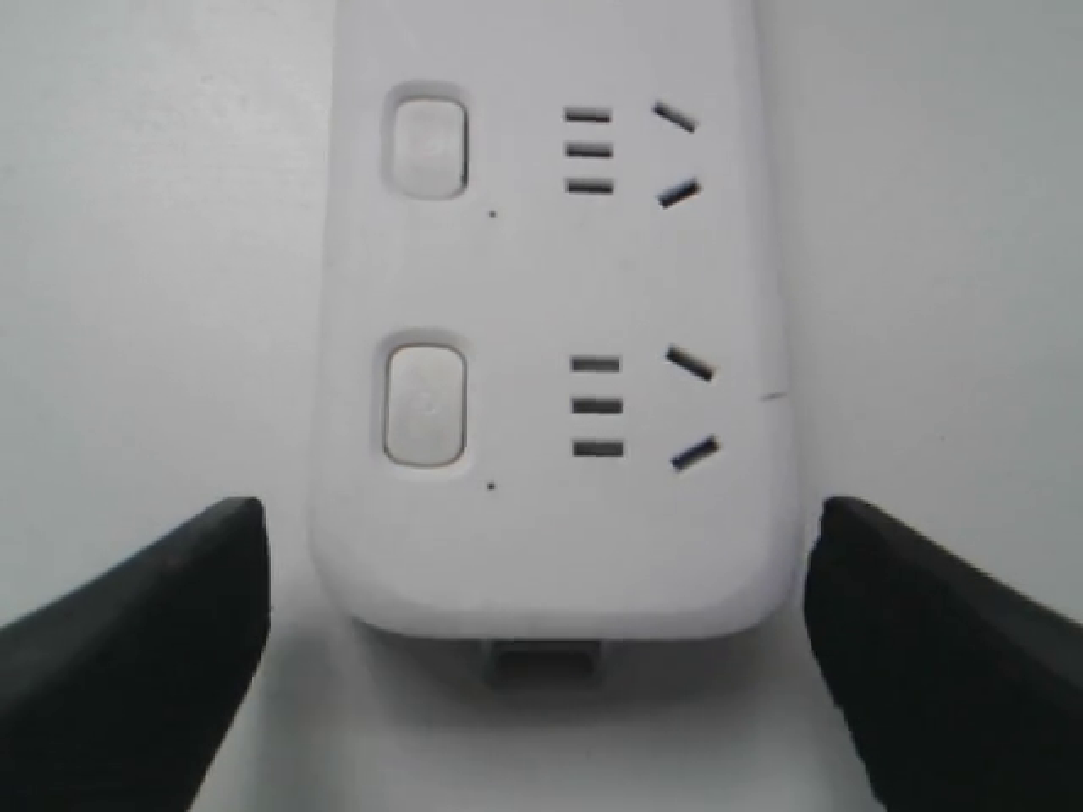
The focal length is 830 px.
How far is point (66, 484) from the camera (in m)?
0.141
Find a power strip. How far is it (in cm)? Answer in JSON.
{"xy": [554, 432], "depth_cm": 12.1}
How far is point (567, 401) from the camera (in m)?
0.123
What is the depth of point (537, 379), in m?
0.124
